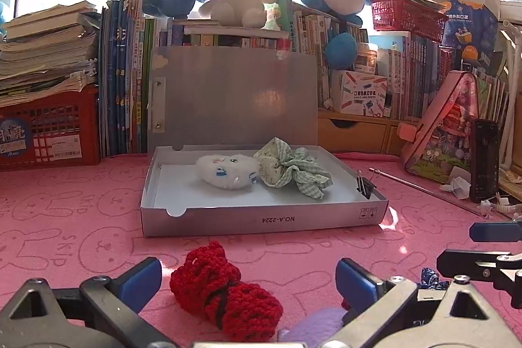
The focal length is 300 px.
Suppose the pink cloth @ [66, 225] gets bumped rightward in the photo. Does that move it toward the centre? yes
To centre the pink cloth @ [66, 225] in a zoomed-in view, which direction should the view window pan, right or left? left
